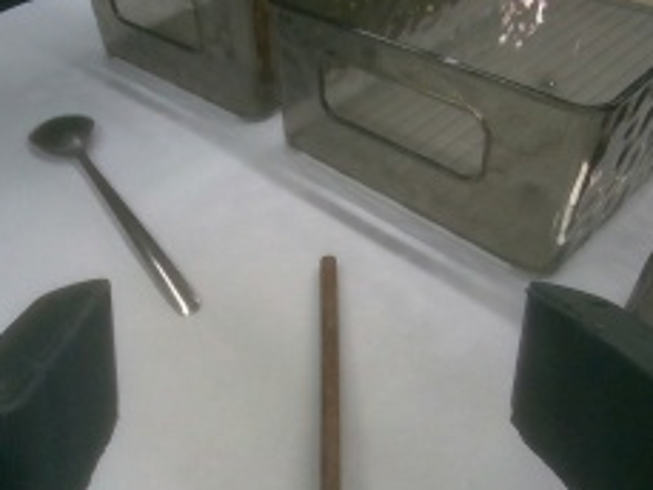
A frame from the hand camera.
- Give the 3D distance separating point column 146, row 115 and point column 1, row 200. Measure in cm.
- 9.7cm
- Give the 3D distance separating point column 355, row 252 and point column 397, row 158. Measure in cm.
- 4.4cm
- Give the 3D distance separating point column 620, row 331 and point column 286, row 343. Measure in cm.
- 15.9cm
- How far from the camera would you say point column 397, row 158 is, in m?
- 0.270m
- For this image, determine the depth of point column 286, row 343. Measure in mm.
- 232mm
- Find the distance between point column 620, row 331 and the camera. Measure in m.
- 0.084m
